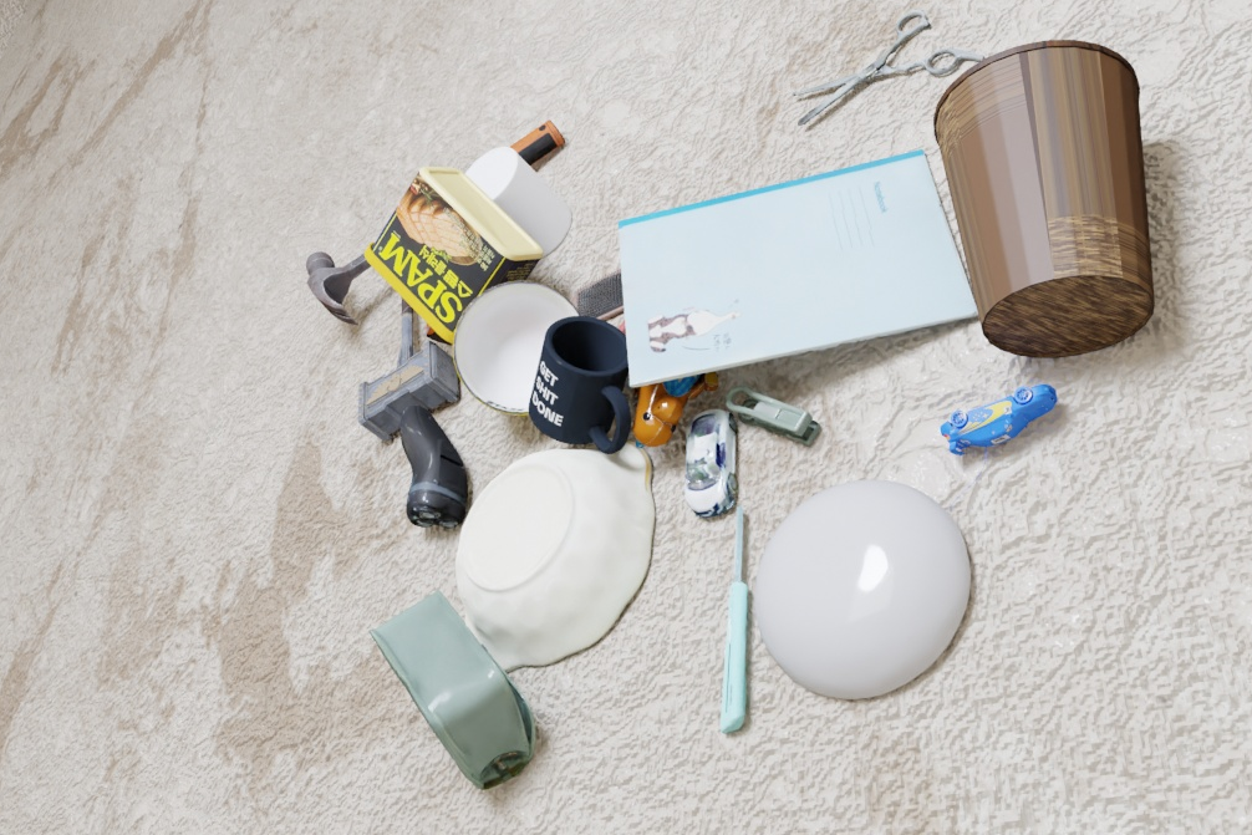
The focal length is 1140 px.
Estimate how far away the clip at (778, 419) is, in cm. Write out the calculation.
Opposite edges: (726, 397), (819, 432)
Real size ≈ 7.4 cm
Size in pixels = √((819 − 726)² + (432 − 397)²) = 99 px
Depth = focal length × real size / size in pixels = 1140 × 7.4 / 99 = 85.2 cm
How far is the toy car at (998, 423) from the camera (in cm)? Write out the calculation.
Opposite edges: (941, 435), (1056, 392)
Real size ≈ 7.9 cm
Size in pixels = √((1056 − 941)² + (435 − 392)²) = 123 px
Depth = focal length × real size / size in pixels = 1140 × 7.9 / 123 = 73.2 cm
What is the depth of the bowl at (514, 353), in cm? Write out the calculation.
Opposite edges: (541, 284), (481, 402)
Real size ≈ 11.7 cm
Size in pixels = √((541 − 481)² + (402 − 284)²) = 132 px
Depth = focal length × real size / size in pixels = 1140 × 11.7 / 132 = 101.0 cm
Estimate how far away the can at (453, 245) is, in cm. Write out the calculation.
Opposite edges: (418, 172), (524, 278)
Real size ≈ 13.8 cm
Size in pixels = √((524 − 418)² + (278 − 172)²) = 150 px
Depth = focal length × real size / size in pixels = 1140 × 13.8 / 150 = 104.9 cm
